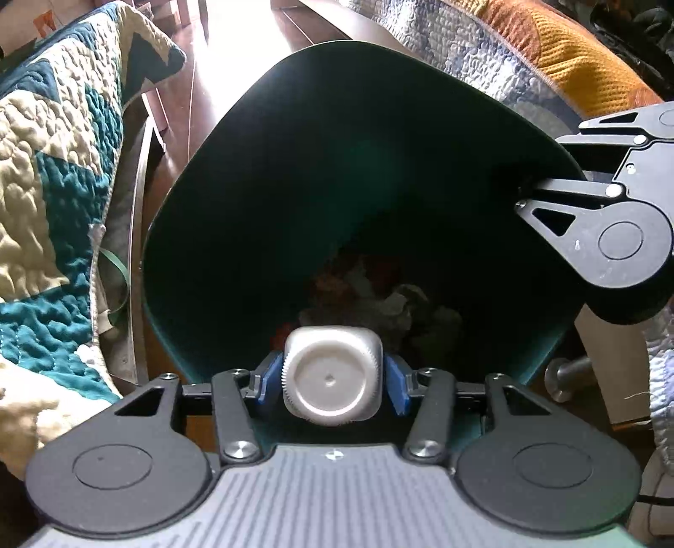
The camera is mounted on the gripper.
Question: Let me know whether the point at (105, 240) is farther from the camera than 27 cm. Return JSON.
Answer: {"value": true}

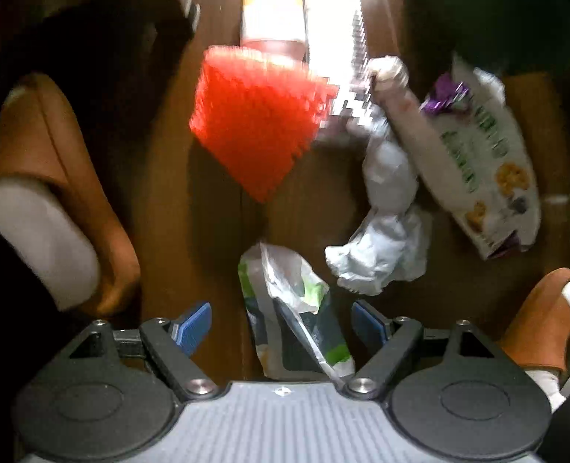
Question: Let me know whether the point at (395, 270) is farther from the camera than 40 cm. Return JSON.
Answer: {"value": false}

